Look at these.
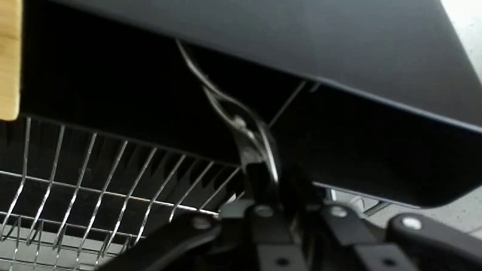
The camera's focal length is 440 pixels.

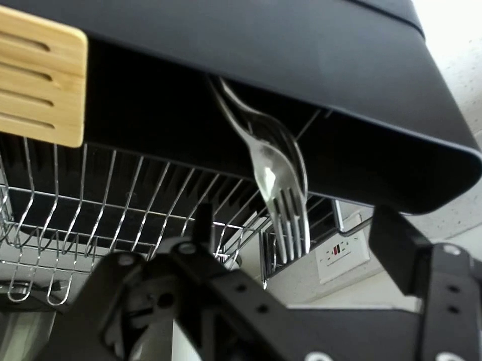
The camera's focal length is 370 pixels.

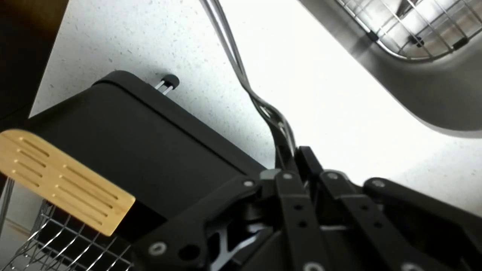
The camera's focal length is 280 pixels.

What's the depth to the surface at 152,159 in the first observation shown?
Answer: 39.2 cm
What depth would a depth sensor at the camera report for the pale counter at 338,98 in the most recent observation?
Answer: 33.9 cm
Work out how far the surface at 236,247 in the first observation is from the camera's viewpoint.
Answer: 12.1 cm
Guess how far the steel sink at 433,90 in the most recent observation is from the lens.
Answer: 45.0 cm
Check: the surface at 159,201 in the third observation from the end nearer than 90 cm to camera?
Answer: yes
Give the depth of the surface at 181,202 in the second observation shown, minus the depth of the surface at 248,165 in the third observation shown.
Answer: 10.4 cm
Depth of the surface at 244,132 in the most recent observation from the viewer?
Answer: 39.2 cm
